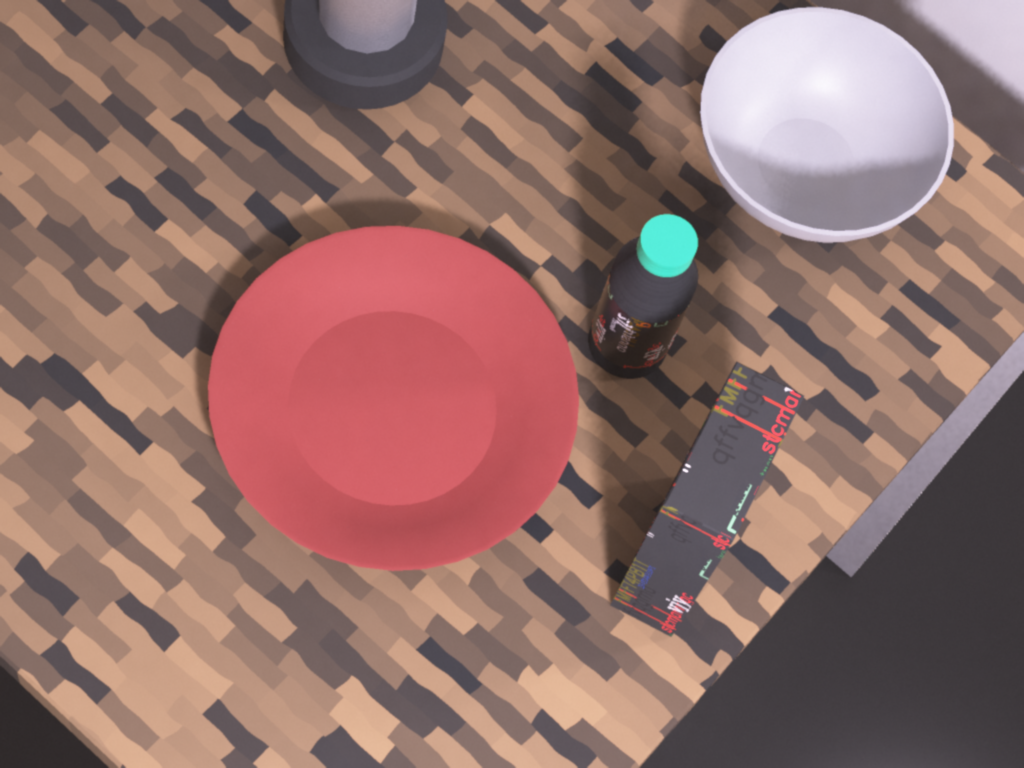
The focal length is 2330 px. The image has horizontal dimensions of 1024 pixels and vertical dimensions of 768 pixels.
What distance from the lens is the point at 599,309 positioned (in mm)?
1290

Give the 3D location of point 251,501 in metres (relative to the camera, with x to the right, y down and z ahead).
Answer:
(-0.139, 0.063, 1.246)

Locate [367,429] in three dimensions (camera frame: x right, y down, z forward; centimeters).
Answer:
(-8.0, 2.5, 129.0)

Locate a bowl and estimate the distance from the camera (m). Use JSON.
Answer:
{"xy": [825, 124], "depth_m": 1.397}

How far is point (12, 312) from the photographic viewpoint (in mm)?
1297

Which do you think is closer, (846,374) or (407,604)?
(407,604)

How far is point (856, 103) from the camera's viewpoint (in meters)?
1.396

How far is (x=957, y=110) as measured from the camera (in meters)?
1.601

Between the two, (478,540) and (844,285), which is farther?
(844,285)

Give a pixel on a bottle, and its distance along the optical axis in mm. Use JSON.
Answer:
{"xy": [645, 298], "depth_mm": 1232}

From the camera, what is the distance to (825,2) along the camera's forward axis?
5.315 feet

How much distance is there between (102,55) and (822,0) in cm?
52.9

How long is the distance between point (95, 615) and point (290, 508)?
0.118 m

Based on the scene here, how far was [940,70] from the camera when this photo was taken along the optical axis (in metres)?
1.582

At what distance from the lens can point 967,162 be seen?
55.25 inches

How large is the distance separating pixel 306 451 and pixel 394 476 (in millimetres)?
50

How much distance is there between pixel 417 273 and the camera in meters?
1.319

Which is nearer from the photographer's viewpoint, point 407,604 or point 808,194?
point 407,604

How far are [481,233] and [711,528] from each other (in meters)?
0.302
